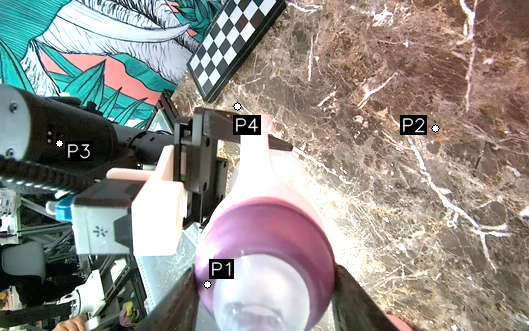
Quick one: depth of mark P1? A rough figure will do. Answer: 8 cm.
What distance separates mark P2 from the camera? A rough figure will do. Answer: 27 cm.
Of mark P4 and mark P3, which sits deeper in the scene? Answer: Mark P4.
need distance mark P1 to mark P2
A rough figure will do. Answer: 35 cm.
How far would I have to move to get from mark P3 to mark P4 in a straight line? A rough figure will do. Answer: 38 cm.
